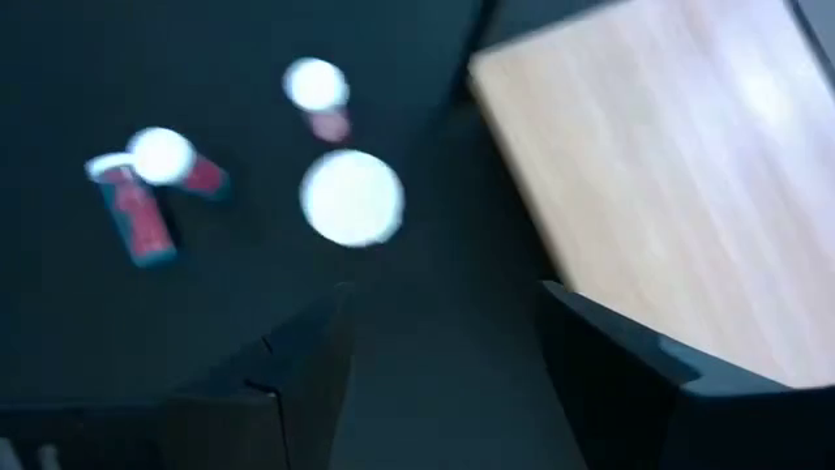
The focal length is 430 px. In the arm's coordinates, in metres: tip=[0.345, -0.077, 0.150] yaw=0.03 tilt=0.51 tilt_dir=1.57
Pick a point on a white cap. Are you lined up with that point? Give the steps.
White cap: pixel (352, 188)
Going straight down, the gripper lands at: (427, 301)
Error right in the image: about -0.039 m
Error up in the image: about 0.053 m
Image right, in the arm's axes = (cos(yaw), sin(yaw)) = (cos(0.03), sin(0.03)) = (1.000, 0.030)
Image up, in the arm's axes = (-sin(yaw), cos(yaw)) = (-0.030, 1.000)
Move = error right * image right + error up * image up = -0.039 * (1.000, 0.030) + 0.053 * (-0.030, 1.000) = (-0.041, 0.052) m
New position = tip + move = (0.345, -0.077) + (-0.041, 0.052) = (0.304, -0.025) m
Distance to move = sqrt((-0.041)^2 + 0.052^2) = 0.066 m
Lined up (within 0.02 m)? 0.066 >= 0.02, so no
